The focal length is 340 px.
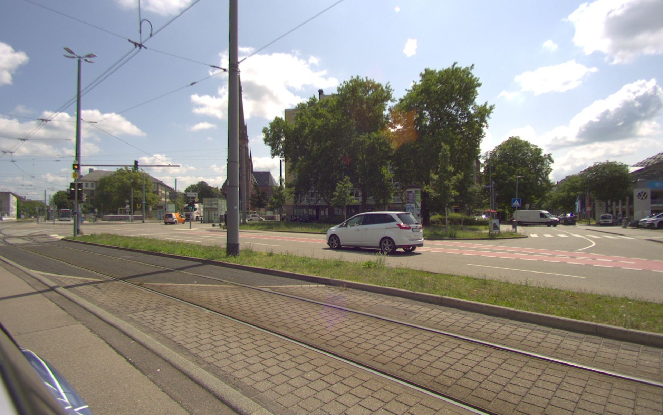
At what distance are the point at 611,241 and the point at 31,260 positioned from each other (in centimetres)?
3005

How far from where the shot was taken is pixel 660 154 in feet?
113

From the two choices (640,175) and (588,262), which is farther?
(640,175)

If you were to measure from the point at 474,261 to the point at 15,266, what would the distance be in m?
15.0

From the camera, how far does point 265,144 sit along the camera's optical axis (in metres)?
53.4

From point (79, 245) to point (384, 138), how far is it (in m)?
31.2

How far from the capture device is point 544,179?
67.4m

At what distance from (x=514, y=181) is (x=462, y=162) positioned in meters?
31.0

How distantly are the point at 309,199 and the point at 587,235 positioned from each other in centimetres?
4854

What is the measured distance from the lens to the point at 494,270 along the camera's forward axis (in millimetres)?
9655

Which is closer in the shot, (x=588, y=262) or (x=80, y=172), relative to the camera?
(x=588, y=262)

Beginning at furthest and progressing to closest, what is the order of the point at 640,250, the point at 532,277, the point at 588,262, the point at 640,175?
the point at 640,175 > the point at 640,250 > the point at 588,262 > the point at 532,277

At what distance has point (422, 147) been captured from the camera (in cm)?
3976

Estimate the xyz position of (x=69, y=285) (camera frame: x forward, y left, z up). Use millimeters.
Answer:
(7786, 5802, -1734)

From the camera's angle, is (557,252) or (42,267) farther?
(557,252)

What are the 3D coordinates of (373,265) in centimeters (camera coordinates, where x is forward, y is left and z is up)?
(1046, -144, -175)

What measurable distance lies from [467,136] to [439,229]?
29525 mm

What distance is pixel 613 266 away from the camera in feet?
34.6

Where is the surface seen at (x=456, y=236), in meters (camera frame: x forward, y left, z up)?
(23.03, -8.72, -1.93)

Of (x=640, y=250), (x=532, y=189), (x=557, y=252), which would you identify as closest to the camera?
(x=557, y=252)

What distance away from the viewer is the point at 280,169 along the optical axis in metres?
60.5

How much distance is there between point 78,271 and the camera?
32.4 feet

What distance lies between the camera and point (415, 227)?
12.5 m
